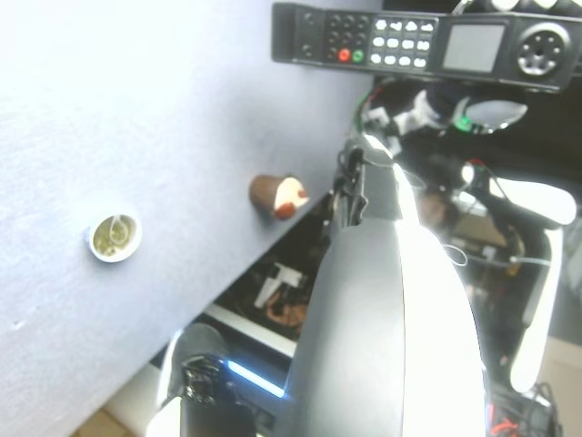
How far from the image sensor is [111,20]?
0.188 meters

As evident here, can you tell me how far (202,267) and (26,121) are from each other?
0.743 ft

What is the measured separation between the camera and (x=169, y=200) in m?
0.287

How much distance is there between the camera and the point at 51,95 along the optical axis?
0.580ft

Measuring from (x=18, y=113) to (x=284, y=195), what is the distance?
238 mm

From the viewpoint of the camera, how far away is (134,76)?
21.4 centimetres

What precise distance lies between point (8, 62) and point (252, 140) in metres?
0.222

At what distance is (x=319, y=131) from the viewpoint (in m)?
0.484

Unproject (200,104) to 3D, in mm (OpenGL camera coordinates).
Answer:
(-101, 118, -273)

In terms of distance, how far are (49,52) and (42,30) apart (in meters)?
0.011

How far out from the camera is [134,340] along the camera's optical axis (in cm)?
31.6

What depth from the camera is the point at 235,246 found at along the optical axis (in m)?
0.412

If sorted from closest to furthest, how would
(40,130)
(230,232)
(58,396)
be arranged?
1. (40,130)
2. (58,396)
3. (230,232)

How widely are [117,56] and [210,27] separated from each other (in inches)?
3.48

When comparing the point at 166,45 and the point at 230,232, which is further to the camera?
the point at 230,232

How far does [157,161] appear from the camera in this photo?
0.849ft

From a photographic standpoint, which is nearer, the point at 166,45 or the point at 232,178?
the point at 166,45

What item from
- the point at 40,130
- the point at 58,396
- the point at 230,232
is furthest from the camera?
the point at 230,232

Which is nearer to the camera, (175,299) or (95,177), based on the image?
(95,177)

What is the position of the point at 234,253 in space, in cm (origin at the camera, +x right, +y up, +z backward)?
(-10.7, -2.8, -41.6)

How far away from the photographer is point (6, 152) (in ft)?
0.556

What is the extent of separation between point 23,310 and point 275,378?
0.428 meters

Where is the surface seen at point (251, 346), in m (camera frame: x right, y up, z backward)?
(-0.121, -0.228, -0.604)
